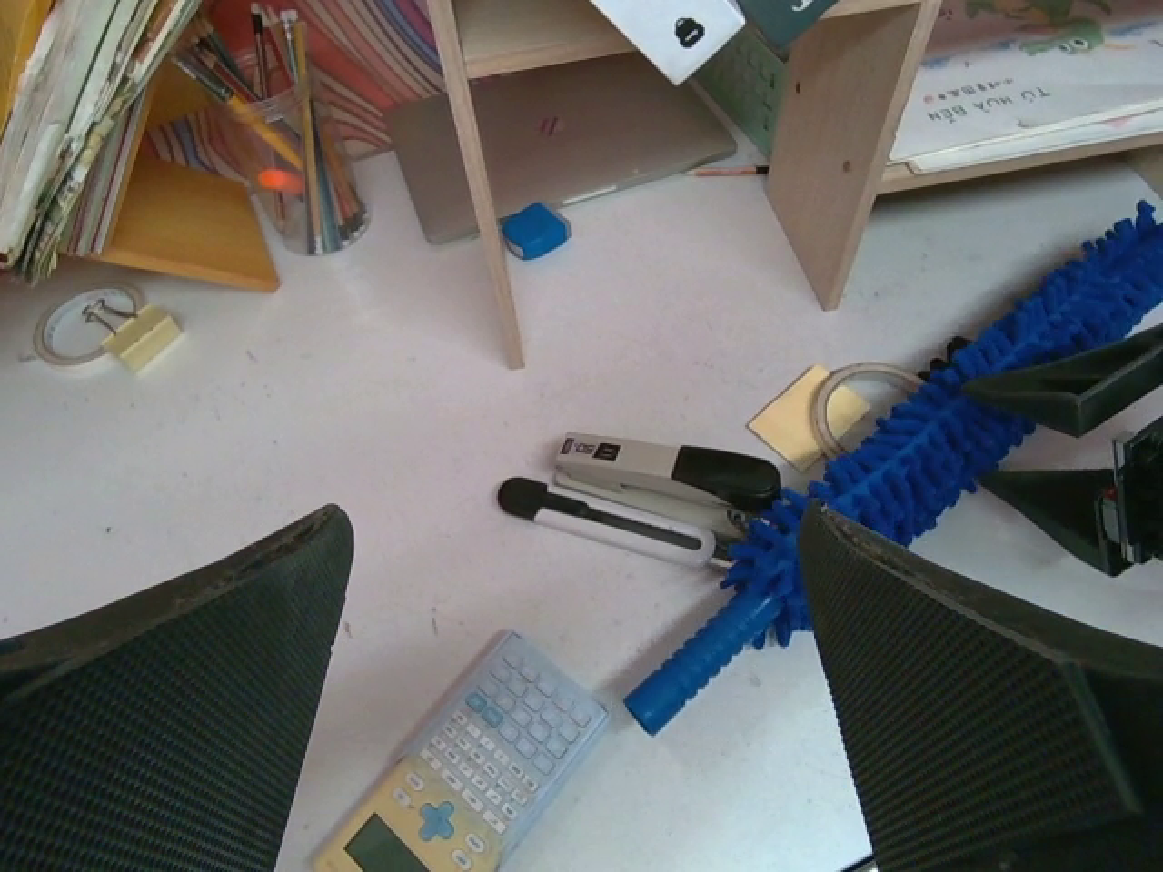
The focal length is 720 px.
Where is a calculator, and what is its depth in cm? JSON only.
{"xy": [466, 789], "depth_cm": 38.6}
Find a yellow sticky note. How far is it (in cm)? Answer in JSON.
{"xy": [782, 426], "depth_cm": 51.1}
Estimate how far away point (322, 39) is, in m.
0.666
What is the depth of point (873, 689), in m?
0.113
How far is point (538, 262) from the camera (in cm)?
61.8
